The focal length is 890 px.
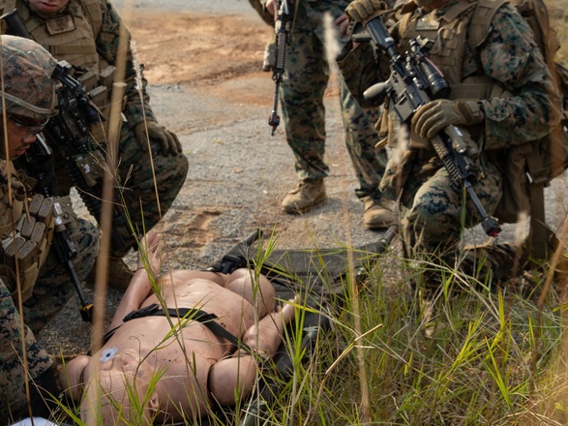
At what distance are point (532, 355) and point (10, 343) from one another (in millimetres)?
1582

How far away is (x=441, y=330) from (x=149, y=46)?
23.0 ft

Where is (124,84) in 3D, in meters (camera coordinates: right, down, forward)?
(-0.68, -0.55, 3.76)

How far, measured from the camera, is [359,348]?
6.10 ft

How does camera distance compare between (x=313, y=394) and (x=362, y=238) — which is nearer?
(x=313, y=394)

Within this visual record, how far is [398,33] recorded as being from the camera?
4057 mm

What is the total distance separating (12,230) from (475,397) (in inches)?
64.7

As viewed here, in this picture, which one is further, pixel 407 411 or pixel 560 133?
pixel 560 133

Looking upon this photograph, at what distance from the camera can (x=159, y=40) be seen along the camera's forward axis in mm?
9589

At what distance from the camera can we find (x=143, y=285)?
3.34m

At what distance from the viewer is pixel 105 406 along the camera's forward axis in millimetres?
2516

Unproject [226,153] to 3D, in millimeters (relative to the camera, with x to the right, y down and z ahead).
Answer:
(-383, -399, 5966)

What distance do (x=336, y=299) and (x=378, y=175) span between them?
219 centimetres

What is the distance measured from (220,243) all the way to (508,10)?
1.75m

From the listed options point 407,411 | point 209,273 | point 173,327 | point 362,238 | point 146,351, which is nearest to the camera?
point 173,327

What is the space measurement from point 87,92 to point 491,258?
190cm

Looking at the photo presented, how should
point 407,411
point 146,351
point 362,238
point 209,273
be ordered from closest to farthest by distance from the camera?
point 407,411 < point 146,351 < point 209,273 < point 362,238

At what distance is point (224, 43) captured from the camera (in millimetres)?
9759

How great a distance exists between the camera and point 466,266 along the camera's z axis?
12.9 ft

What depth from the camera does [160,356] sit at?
280 centimetres

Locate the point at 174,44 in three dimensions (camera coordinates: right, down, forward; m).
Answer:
(-1.17, -1.81, 9.51)

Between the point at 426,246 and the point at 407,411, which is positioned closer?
the point at 407,411

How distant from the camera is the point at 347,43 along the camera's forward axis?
4.06 metres
